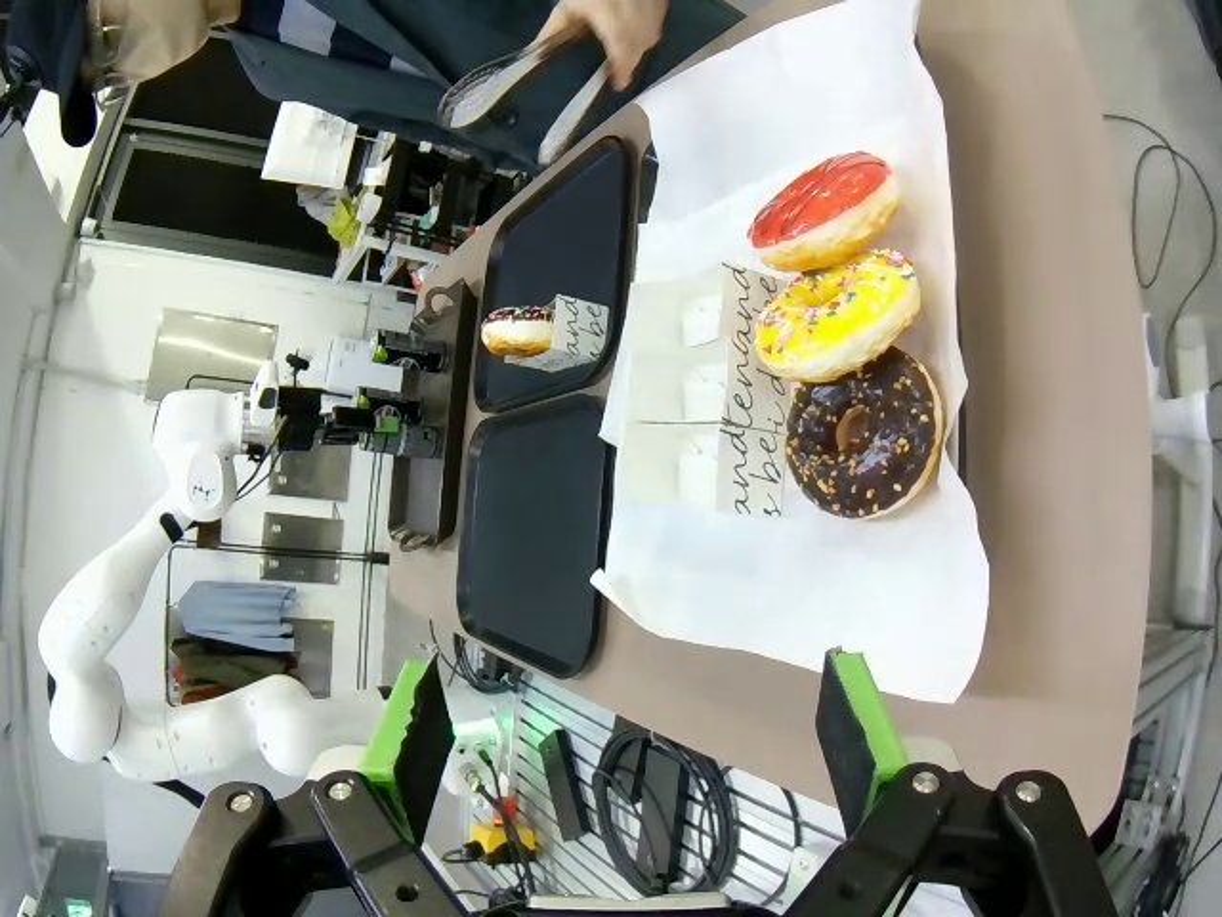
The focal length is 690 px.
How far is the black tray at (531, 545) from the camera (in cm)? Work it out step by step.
Physical span ≈ 27.1 cm
Edge pixels: (525, 661), (541, 406)
Apparent span = √((541 − 525)² + (661 − 406)²) = 256 px
Depth = focal length × physical span ÷ apparent span = 690 × 27.1 ÷ 256 = 73.0 cm
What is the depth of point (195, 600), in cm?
292.4
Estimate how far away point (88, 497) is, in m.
2.780
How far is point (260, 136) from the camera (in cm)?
332.6
